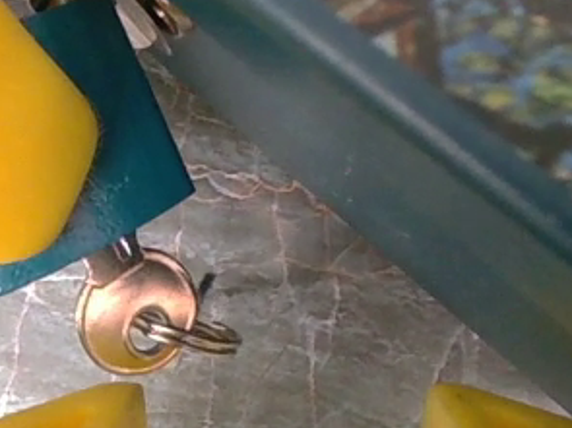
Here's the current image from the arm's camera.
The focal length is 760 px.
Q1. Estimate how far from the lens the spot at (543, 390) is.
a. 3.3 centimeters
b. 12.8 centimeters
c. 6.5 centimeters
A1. b. 12.8 centimeters

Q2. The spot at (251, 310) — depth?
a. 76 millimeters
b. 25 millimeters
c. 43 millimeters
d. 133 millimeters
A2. d. 133 millimeters

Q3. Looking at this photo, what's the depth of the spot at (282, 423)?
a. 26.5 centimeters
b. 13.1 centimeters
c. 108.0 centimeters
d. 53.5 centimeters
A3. b. 13.1 centimeters

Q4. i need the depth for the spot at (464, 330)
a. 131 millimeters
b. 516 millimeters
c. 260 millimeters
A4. a. 131 millimeters

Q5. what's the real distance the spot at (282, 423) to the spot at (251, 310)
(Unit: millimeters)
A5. 19 millimeters

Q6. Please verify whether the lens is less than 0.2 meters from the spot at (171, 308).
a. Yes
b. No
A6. a. Yes

